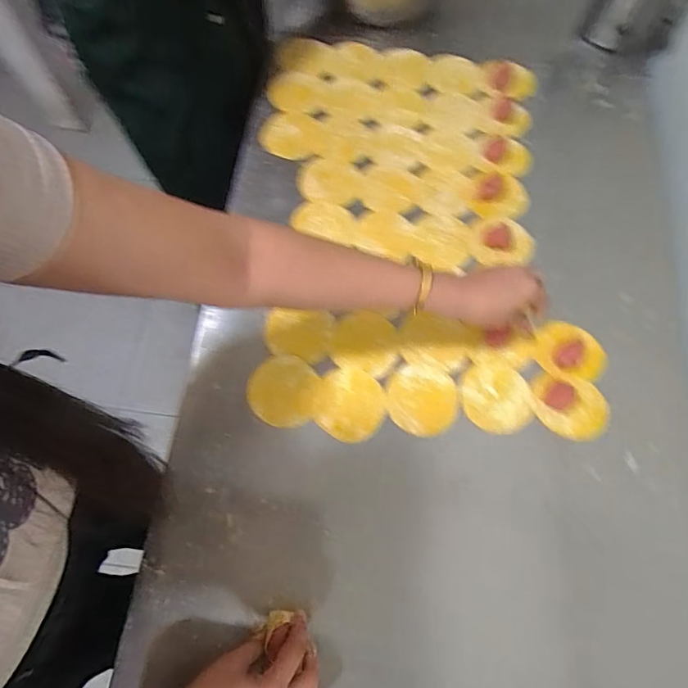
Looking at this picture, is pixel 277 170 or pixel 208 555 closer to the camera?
pixel 208 555

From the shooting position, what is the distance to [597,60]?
75.1 cm

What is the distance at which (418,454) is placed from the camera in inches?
20.20

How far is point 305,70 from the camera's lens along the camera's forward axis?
0.719 m

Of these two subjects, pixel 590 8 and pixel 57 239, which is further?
pixel 590 8

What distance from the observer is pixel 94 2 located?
56.4 centimetres

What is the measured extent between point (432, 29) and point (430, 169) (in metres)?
0.300

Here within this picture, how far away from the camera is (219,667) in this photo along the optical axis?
37.3 centimetres

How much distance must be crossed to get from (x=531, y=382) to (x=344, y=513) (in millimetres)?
269

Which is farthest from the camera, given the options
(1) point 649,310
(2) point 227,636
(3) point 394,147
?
(3) point 394,147

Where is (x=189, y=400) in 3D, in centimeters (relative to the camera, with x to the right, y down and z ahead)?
(-17.8, 6.5, 52.9)

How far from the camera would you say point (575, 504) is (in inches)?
19.24

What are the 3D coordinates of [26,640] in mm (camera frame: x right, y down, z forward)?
(-251, 234, 363)

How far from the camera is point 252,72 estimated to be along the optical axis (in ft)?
2.327

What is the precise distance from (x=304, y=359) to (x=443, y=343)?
172 mm

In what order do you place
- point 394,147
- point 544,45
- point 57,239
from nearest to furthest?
point 57,239, point 394,147, point 544,45

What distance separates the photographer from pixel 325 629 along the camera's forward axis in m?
0.456

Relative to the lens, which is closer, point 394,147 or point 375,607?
point 375,607

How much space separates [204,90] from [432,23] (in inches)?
15.56

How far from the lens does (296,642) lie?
1.299 ft

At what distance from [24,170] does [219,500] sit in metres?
0.374

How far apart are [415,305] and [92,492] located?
0.597m

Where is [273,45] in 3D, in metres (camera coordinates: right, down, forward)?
(-0.113, -0.475, 0.731)
